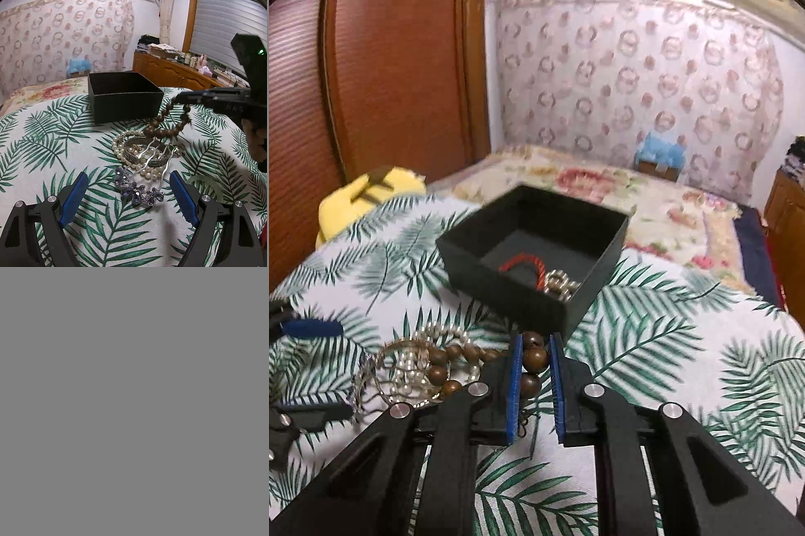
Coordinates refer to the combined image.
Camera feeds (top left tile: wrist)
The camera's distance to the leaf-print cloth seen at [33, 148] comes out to 0.156 m.
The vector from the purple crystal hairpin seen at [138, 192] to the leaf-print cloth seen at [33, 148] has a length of 0.176 m.
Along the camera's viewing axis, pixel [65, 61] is 1.518 m out.
